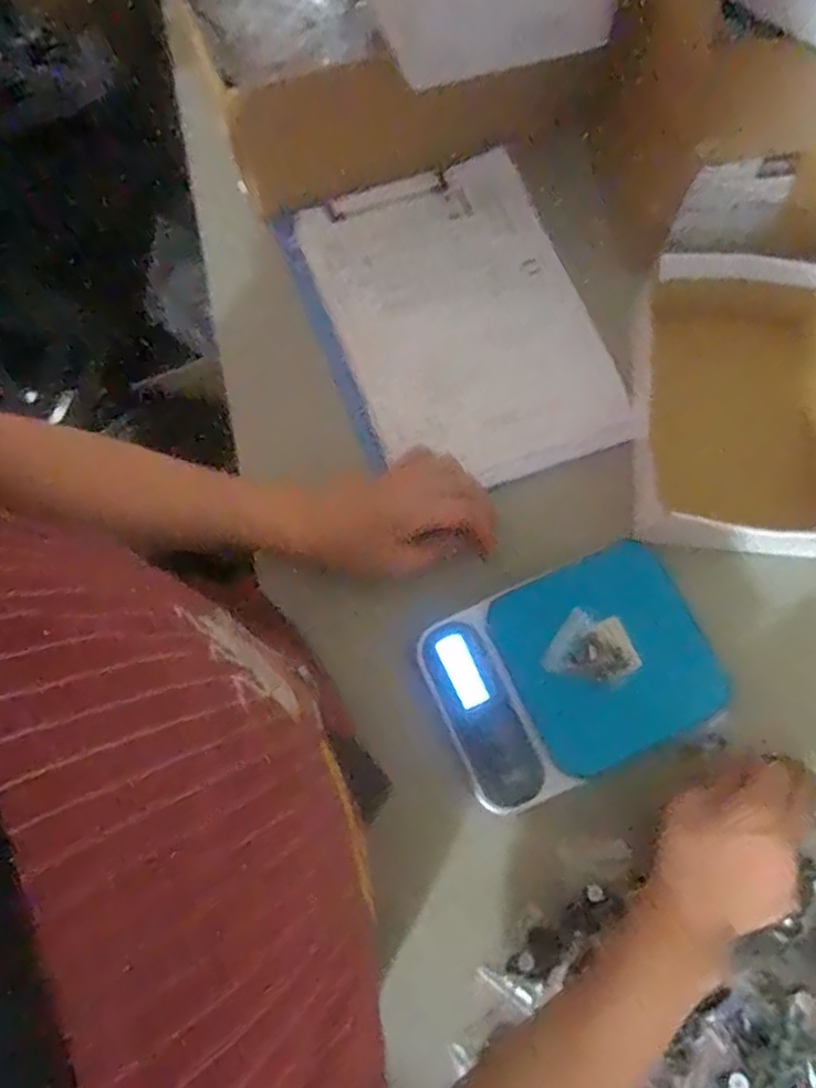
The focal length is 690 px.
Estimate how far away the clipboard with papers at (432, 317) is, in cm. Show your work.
Opposite edges: (399, 182), (518, 480)
True size: about 27.0 cm
Apparent size = sqrt((518 - 399)^2 + (480 - 182)^2) = 321 px
Depth = focal length * true size / apparent size = 690 * 27.0 / 321 = 58.0 cm
